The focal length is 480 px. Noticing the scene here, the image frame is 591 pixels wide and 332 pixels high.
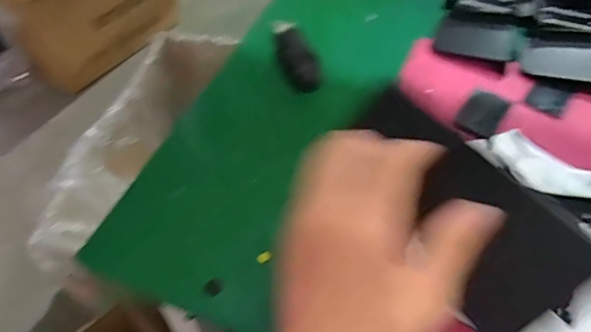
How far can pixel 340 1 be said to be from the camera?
0.615m

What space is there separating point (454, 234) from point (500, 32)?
31.9 centimetres

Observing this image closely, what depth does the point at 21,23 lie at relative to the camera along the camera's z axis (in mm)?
1360

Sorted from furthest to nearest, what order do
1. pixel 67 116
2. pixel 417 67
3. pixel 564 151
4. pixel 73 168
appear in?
pixel 67 116, pixel 73 168, pixel 417 67, pixel 564 151

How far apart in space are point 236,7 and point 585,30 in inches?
68.40

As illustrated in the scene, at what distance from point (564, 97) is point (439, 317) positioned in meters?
0.297

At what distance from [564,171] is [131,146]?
2.567 ft

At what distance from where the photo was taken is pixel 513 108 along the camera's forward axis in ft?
1.341

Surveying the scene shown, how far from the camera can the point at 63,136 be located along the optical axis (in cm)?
133.0

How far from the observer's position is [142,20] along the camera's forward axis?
159.7 cm

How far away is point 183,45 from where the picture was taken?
3.396 feet

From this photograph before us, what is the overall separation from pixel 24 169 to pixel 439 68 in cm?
119.2

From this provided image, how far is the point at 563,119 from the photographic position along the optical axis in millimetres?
407

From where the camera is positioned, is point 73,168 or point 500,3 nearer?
point 500,3

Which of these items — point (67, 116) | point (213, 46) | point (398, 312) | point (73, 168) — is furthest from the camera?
point (67, 116)

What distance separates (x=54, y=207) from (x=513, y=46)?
2.298 feet

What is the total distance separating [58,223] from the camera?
0.774 metres

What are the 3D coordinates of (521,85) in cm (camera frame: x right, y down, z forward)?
(20.3, -7.3, 42.9)

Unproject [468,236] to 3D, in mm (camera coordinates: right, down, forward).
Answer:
(83, 34, 230)

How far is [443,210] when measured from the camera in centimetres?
23.8

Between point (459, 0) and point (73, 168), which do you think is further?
point (73, 168)

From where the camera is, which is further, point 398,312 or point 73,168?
point 73,168

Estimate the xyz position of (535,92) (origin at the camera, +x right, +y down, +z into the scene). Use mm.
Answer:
(217, -67, 433)
